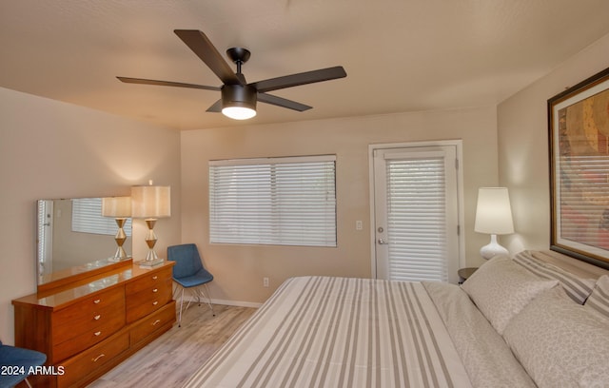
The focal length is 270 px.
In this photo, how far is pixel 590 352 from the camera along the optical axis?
100 cm

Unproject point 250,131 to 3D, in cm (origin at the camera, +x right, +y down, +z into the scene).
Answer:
(-73, -84, 372)

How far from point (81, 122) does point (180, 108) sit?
36.9 inches

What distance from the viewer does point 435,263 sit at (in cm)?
315

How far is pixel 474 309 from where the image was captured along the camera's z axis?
1.76 metres

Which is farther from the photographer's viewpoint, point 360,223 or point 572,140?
point 360,223

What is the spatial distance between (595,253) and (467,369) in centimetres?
122

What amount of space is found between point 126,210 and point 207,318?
161 cm

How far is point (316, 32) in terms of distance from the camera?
154 centimetres

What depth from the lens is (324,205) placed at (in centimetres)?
351

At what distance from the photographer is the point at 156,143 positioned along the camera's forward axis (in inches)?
142

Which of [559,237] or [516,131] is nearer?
[559,237]

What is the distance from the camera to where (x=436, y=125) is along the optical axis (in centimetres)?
315

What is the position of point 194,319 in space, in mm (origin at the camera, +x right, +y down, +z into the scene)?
(-1361, 1550, 3402)

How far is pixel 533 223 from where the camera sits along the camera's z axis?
7.70 feet

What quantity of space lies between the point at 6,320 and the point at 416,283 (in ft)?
11.0

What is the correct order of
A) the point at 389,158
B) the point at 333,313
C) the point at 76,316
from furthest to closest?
1. the point at 389,158
2. the point at 76,316
3. the point at 333,313

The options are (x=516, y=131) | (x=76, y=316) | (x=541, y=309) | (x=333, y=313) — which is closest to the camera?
(x=541, y=309)

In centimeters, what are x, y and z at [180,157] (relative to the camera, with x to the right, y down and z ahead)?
(-181, -53, 400)

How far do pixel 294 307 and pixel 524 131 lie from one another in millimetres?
2504

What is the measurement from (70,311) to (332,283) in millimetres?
2100

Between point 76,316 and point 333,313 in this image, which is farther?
point 76,316

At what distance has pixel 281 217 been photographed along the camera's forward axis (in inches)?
144
